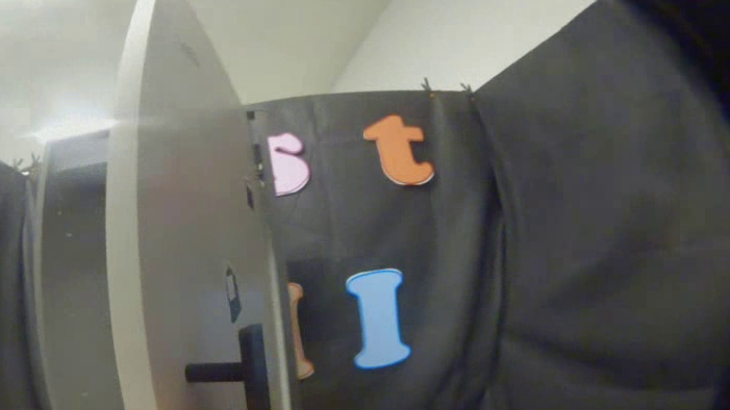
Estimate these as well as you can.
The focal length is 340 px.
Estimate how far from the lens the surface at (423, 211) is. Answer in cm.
94.8 cm
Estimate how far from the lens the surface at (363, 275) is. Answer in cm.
87.1 cm
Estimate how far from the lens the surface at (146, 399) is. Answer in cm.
8.2 cm
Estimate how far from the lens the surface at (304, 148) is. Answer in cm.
98.9 cm
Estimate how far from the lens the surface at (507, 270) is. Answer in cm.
90.3 cm
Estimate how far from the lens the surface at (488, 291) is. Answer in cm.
88.9 cm
